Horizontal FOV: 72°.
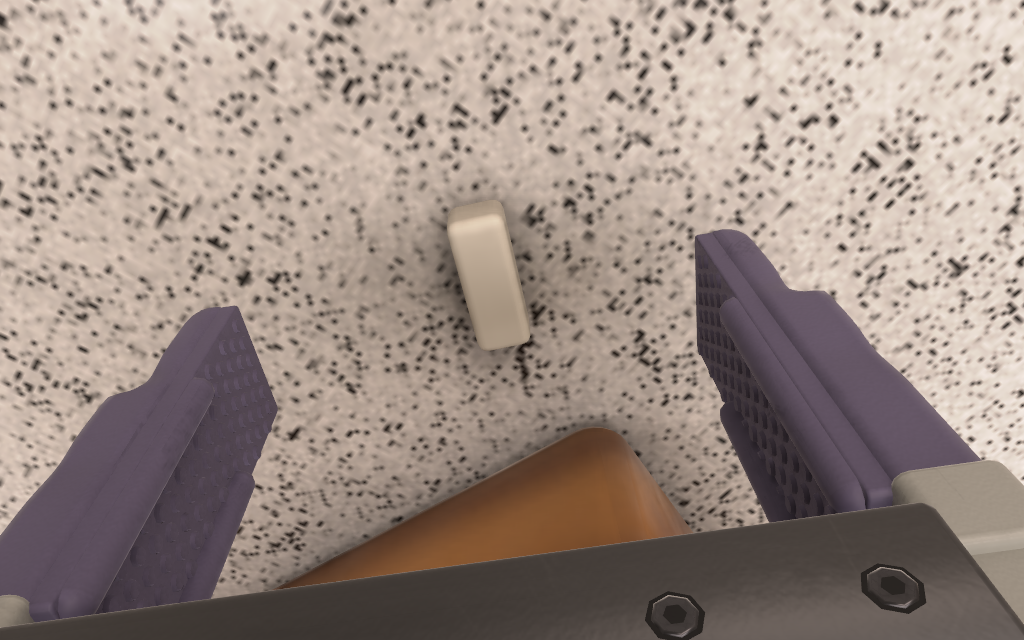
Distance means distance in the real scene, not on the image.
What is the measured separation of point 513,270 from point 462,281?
15 millimetres

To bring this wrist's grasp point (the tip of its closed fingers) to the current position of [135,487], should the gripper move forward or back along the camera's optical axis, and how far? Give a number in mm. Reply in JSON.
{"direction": "back", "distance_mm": 52}

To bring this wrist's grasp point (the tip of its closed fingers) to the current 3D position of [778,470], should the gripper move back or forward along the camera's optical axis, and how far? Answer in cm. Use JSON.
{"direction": "back", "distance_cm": 4.4}

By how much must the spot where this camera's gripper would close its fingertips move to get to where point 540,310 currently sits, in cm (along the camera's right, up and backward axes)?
(1.7, 0.4, -6.8)

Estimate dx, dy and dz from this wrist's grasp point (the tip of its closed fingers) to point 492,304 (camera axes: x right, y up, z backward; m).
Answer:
(0.003, 0.006, -0.048)

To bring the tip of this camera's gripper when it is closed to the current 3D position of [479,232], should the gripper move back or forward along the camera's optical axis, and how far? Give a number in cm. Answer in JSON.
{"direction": "forward", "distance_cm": 3.7}

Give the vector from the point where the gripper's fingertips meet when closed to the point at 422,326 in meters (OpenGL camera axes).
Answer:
(-0.020, -0.001, -0.069)

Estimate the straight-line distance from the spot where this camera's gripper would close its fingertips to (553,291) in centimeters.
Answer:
6.9

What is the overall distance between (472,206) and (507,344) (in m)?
0.041

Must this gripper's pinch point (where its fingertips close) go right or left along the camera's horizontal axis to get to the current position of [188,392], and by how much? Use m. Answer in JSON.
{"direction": "left", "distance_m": 0.047}

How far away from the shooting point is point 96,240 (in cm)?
20.4

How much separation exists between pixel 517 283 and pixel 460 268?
17 mm

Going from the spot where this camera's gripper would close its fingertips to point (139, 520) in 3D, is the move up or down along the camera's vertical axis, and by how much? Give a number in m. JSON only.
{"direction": "down", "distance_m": 0.026}

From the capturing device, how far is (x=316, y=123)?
19.0 centimetres

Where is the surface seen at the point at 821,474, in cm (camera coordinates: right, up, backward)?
(3.7, -1.9, -8.6)

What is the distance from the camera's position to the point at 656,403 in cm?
24.1

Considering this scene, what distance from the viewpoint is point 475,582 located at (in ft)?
0.212

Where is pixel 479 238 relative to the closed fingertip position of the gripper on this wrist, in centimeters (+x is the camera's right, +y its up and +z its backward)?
(-0.1, 2.3, -3.8)

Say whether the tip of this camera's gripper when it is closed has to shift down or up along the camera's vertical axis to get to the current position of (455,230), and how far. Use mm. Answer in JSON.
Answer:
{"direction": "up", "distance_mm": 25}

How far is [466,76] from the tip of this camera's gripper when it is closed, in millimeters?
73
